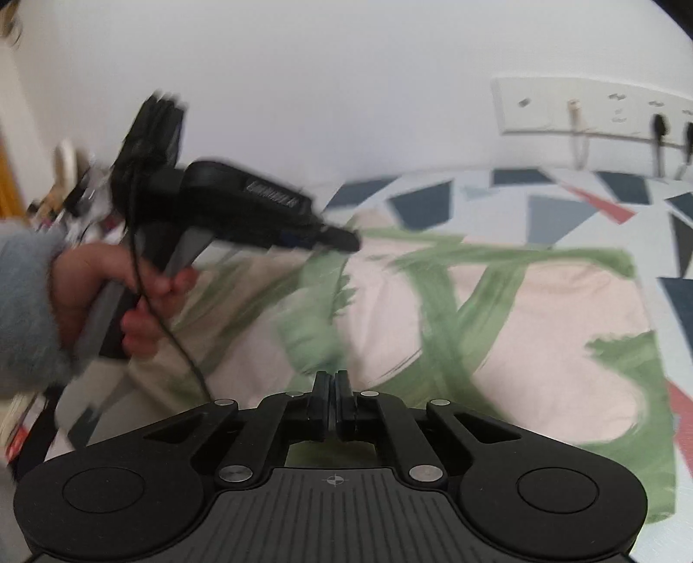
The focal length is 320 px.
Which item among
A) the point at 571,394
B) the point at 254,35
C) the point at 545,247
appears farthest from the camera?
the point at 254,35

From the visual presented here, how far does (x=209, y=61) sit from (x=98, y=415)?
2.204 feet

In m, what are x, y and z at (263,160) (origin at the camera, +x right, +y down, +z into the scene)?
(-0.144, -0.298, 0.637)

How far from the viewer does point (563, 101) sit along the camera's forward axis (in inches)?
13.01

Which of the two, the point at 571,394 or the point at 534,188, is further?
the point at 534,188

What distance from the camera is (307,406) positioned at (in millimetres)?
97

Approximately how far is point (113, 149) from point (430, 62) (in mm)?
927

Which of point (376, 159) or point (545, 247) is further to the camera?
point (376, 159)

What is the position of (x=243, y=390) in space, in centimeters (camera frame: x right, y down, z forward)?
(-7.4, 7.7, 26.1)

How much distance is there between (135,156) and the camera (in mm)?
156

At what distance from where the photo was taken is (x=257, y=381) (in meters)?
0.27

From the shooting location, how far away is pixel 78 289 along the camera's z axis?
0.546 feet

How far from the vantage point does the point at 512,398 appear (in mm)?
170

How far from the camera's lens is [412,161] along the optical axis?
52.1 centimetres

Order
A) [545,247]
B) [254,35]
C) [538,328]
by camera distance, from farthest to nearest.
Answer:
[254,35]
[545,247]
[538,328]

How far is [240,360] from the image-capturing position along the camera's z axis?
291 millimetres

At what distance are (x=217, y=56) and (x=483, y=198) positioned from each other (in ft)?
1.89

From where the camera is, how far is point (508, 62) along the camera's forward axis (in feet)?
1.10

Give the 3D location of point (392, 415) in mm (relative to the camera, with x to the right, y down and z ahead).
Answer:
(17, 31, 82)

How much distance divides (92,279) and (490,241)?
36.6 cm

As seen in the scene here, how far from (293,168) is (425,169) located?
10.52 inches

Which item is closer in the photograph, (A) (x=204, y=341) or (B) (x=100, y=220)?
(A) (x=204, y=341)

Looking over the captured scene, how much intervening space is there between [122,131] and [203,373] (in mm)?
857
